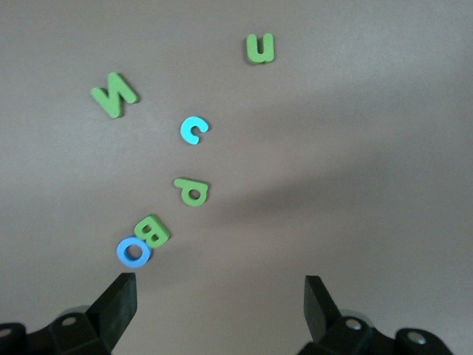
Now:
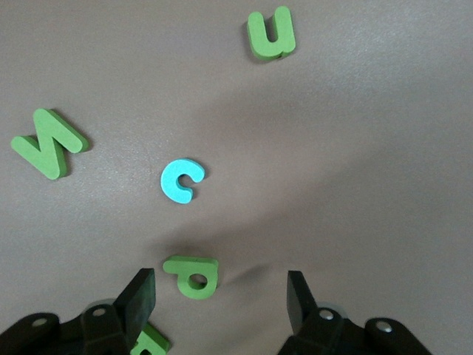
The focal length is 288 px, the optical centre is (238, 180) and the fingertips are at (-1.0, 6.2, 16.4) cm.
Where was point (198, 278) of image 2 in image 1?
[195, 193]
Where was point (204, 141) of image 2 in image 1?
[210, 108]
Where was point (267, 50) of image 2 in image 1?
[256, 58]
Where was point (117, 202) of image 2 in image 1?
[150, 138]
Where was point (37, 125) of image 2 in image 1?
[109, 82]
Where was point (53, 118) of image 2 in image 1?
[119, 80]
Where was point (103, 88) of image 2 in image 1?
[152, 65]
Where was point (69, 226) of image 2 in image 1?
[117, 149]
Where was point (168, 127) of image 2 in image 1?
[189, 96]
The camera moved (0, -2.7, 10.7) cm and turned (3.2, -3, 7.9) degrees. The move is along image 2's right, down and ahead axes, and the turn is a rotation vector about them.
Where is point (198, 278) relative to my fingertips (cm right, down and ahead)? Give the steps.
Same point in image 1: (195, 193)
Lens distortion: small
Without the rotation = (195, 193) rotated by (-3.2, 3, -7.9) degrees = (213, 214)
Shift in y = 214 - 278 = -64 px
Pixels from centre = 214 - 180 = 34 px
Depth = (focal length * move down - pixels from centre * move ahead) / shift = (288 * (-2.7) - 34 * 10.7) / (-64) = (-777.6 - 363.8) / (-64) = -1141.4 / (-64) = 17.8 cm
Right of the camera = (x - centre x) * depth / focal length = (198 - 238) * 17.8 / 288 = -2.5 cm
Down from the camera = (y - centre y) * depth / focal length = (278 - 180) * 17.8 / 288 = 6.1 cm
Offset = (right, down, depth) - fingertips = (-2.5, 6.1, 17.8) - (-1.0, 6.2, 16.4) = (-1.5, -0.1, 1.4) cm
Between the fingers? maybe
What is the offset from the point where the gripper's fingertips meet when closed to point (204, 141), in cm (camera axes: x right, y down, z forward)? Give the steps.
Same point in image 1: (210, 108)
Lens distortion: small
Without the rotation = (210, 108) rotated by (-3.2, 3, -7.9) degrees = (217, 129)
Shift in x = 217 - 204 = 13 px
Pixels from centre = 217 - 238 = -21 px
Depth = (focal length * move right - pixels from centre * move ahead) / shift = (288 * 0 - (-21) * 10.7) / 13 = (0 - (-224.7)) / 13 = 224.7 / 13 = 17.3 cm
Right of the camera = (x - centre x) * depth / focal length = (204 - 238) * 17.3 / 288 = -2.0 cm
Down from the camera = (y - centre y) * depth / focal length = (141 - 180) * 17.3 / 288 = -2.3 cm
Offset = (right, down, depth) - fingertips = (-2.0, -2.3, 17.3) - (-1.0, 6.2, 16.4) = (-1.0, -8.5, 0.9) cm
Between the fingers? no
